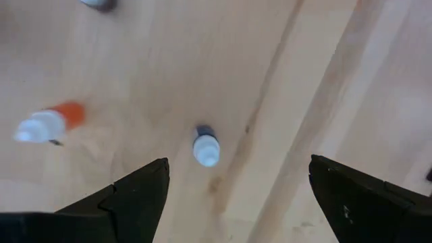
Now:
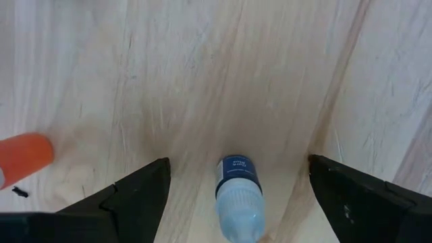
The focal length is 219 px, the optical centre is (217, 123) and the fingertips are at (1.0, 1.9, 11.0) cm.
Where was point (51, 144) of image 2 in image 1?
[84, 109]
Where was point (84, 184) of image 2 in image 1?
[104, 141]
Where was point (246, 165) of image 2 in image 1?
[210, 130]
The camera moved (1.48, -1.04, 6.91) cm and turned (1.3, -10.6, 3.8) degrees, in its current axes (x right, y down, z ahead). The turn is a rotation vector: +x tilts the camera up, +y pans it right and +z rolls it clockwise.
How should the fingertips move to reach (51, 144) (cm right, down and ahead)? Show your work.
In image 1: (84, 109)
Lens distortion: small
Corrected for the turn = (84, 109) rotated by (-1.3, 10.6, -3.8) degrees = (134, 122)
Parallax in x = 134 - 51 = 83 px
Pixels from centre = 134 - 217 = -83 px
Depth = (focal length * move right - pixels from centre * move ahead) / parallax = (219 * 1.48 - (-83) * 6.91) / 83 = (324.12 - (-573.53)) / 83 = 897.65 / 83 = 10.8 cm
Right of the camera = (x - centre x) * depth / focal length = (51 - 217) * 10.8 / 219 = -8.2 cm
Down from the camera = (y - centre y) * depth / focal length = (144 - 123) * 10.8 / 219 = 1.0 cm
Offset = (right, down, depth) - fingertips = (-8.2, 1.0, 10.8) - (1.0, 1.9, 11.0) = (-9.2, -0.9, -0.2) cm
Would closing now pinch that exact spot? no
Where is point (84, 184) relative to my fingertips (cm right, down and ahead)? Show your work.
In image 1: (104, 141)
Lens distortion: small
Corrected for the turn = (104, 141) rotated by (-1.3, 10.6, -3.8) degrees = (153, 150)
Parallax in x = 153 - 84 = 69 px
Pixels from centre = 153 - 217 = -64 px
Depth = (focal length * move right - pixels from centre * move ahead) / parallax = (219 * 1.48 - (-64) * 6.91) / 69 = (324.12 - (-442.24)) / 69 = 766.36 / 69 = 11.1 cm
Right of the camera = (x - centre x) * depth / focal length = (84 - 217) * 11.1 / 219 = -6.7 cm
Down from the camera = (y - centre y) * depth / focal length = (184 - 123) * 11.1 / 219 = 3.1 cm
Offset = (right, down, depth) - fingertips = (-6.7, 3.1, 11.1) - (1.0, 1.9, 11.0) = (-7.7, 1.2, 0.1) cm
Would closing now pinch that exact spot? no
